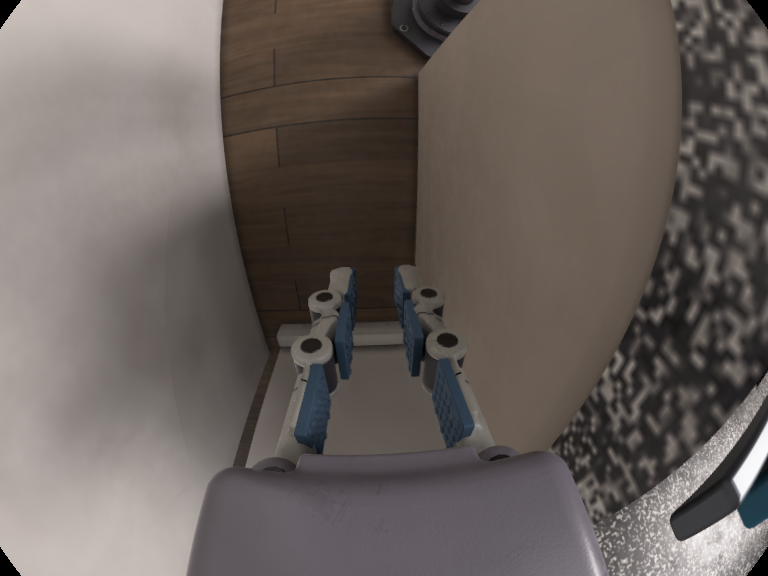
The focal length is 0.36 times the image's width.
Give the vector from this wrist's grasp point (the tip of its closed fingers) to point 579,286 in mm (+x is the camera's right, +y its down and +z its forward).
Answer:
(149, -8, 33)

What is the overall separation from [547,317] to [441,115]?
0.481 meters

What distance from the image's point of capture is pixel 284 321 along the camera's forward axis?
1.121 metres

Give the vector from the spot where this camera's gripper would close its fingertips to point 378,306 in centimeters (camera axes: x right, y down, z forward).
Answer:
(-1.8, 6.6, 96.4)

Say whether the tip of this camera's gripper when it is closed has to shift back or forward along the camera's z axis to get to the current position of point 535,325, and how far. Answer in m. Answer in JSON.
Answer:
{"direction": "forward", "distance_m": 0.097}

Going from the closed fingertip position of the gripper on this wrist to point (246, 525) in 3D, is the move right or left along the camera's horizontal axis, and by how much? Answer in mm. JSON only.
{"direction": "left", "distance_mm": 20}

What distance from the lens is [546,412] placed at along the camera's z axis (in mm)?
207

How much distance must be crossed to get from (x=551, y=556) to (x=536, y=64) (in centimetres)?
30.7

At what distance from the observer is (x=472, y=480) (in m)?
0.041

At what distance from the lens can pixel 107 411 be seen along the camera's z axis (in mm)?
291

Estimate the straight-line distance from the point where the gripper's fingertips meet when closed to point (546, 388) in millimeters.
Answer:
187

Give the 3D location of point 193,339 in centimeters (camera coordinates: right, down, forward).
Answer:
(-51.8, 14.0, 62.9)

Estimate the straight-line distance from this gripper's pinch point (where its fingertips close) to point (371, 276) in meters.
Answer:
0.898

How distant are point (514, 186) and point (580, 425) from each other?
23.5cm

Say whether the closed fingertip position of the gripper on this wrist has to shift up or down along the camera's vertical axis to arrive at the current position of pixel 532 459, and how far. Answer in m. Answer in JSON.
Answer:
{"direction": "down", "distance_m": 0.027}

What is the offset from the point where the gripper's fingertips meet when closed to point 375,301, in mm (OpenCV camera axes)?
(-30, 46, 952)

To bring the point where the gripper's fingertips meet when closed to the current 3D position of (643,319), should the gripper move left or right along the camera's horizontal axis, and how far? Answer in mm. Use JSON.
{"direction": "right", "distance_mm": 123}

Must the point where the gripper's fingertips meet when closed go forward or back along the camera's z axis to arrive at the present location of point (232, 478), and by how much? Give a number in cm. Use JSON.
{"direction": "back", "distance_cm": 10.1}

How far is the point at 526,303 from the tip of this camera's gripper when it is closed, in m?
0.186

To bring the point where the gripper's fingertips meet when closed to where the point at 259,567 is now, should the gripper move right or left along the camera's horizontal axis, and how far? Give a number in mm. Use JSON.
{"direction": "left", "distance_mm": 16}
